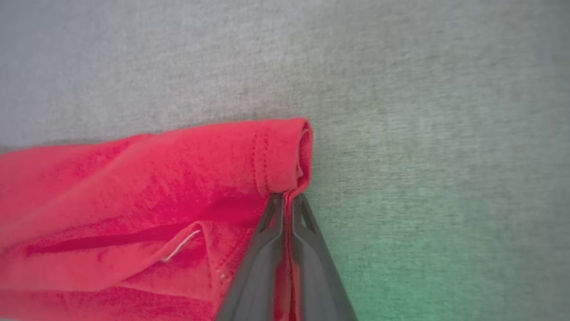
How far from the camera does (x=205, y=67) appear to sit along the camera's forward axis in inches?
4.87

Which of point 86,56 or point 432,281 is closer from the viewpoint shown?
point 432,281

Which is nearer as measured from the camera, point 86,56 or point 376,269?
point 376,269

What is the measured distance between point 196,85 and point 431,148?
0.12 m

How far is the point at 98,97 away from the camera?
14.0 centimetres

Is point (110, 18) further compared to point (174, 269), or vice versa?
point (110, 18)

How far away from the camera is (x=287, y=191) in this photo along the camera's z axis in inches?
3.65

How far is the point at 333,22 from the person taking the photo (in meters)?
0.11

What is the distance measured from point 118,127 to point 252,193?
103mm

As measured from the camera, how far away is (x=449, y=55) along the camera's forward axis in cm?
9.7

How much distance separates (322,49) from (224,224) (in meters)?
0.10

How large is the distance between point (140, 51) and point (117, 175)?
8.3 centimetres

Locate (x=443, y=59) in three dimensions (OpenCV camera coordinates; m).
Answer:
(0.073, -0.046, 0.098)

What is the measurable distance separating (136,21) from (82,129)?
80mm

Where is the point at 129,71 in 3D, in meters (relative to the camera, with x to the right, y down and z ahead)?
(-0.097, -0.055, 0.136)

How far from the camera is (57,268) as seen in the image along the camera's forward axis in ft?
0.38

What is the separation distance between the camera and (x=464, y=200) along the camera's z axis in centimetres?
8.9

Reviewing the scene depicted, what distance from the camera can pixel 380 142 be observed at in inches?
3.94

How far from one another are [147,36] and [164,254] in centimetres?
13.1

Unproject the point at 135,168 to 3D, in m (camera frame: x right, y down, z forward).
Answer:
(-0.070, 0.004, 0.102)

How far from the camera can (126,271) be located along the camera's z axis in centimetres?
10.6
